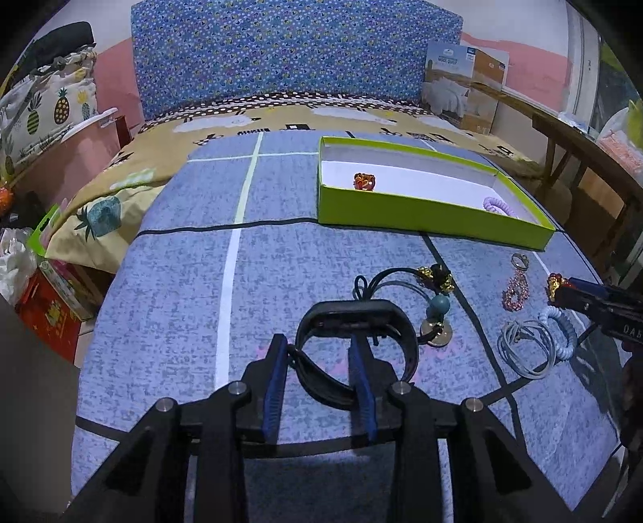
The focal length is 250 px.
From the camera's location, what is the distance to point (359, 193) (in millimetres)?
175

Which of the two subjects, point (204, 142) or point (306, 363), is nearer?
point (306, 363)

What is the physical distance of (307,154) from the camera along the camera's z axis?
0.31 m

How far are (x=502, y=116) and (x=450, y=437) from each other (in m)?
1.68

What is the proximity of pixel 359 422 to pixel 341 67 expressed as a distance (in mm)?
1529

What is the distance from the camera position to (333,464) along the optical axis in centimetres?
8.6

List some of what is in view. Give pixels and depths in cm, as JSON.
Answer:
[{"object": "blue bedcover", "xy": [181, 290], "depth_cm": 14.4}]

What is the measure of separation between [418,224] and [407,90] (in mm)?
1545

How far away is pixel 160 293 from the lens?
14.0 cm

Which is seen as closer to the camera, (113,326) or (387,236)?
(113,326)

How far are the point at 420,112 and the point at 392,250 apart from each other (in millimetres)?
1394

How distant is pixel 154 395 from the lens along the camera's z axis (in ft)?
0.32

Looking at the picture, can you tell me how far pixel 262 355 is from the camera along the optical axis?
121 mm

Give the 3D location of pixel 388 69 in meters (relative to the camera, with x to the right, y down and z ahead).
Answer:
(0.416, -1.221, 1.033)

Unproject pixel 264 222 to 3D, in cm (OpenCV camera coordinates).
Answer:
(-4.4, -4.4, 19.7)

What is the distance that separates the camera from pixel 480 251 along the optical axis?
19.1 cm

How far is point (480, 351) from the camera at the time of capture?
0.12m

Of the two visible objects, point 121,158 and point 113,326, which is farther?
point 121,158
